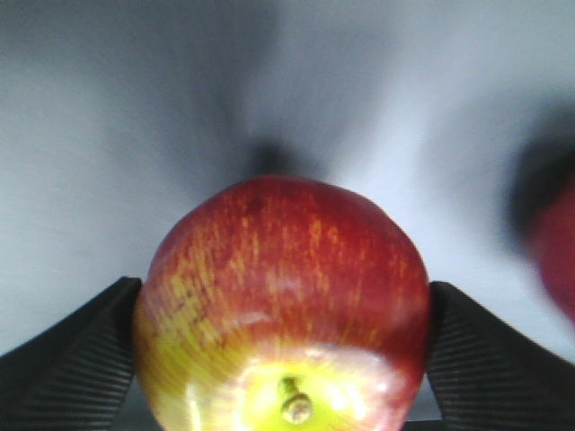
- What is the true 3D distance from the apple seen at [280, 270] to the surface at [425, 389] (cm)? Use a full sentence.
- Measured point to point, the apple seen at [280, 270] and the surface at [425, 389] are 19.4 centimeters apart.
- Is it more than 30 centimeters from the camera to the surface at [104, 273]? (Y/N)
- N
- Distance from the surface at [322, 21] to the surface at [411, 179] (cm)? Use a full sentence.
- Measured in 3D, the distance from the surface at [411, 179] to the surface at [322, 21] is 7.9 centimeters.
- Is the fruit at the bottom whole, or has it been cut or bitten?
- The part of it in view looks whole, with no cuts or bites showing.
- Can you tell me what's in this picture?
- A shiny red and yellow apple is seen close up between two dark gripper fingers, with another red object partly in view at the right edge and a blurry pale grey background.
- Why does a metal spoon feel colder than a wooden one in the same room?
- Metal conducts heat away from your hand faster than wood does.
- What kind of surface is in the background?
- A blurry, pale grey surface
